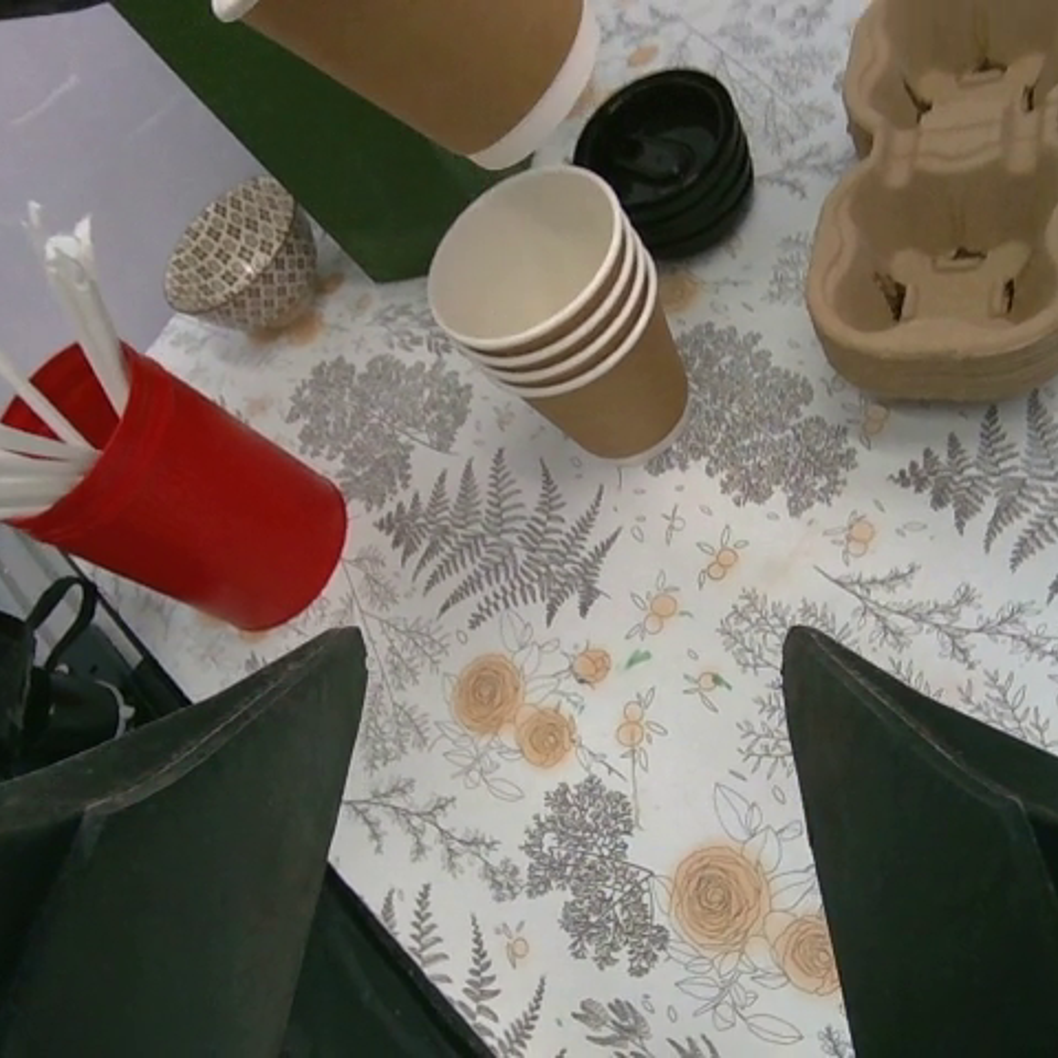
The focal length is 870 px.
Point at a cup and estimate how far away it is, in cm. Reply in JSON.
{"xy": [192, 505], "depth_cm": 42.3}
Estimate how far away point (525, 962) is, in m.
0.37
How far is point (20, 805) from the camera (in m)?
0.07
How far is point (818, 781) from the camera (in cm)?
12.8
